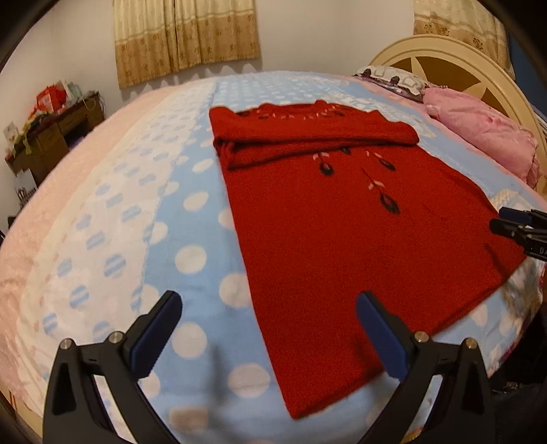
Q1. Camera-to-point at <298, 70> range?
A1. Approx. 172.6 cm

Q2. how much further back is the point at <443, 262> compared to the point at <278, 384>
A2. Approx. 3.7 cm

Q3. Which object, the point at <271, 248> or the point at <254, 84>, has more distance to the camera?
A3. The point at <254, 84>

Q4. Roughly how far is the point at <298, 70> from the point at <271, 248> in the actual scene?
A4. Approx. 237.5 cm

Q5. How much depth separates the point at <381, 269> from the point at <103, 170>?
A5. Approx. 14.0 cm

